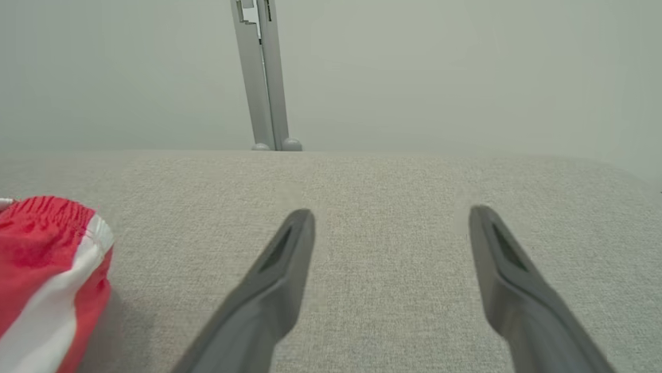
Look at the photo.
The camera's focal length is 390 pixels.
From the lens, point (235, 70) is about 72.0cm away.
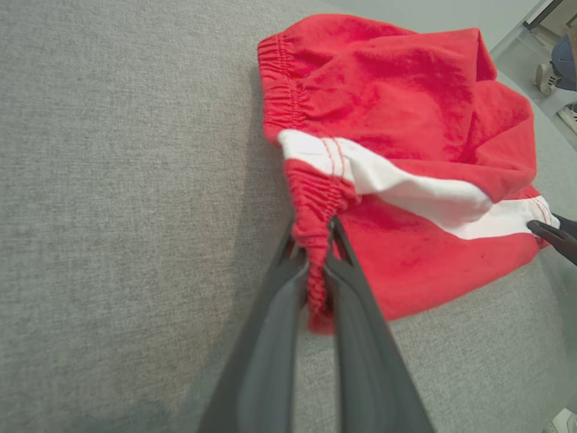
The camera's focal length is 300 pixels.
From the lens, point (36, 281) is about 10.2cm away.
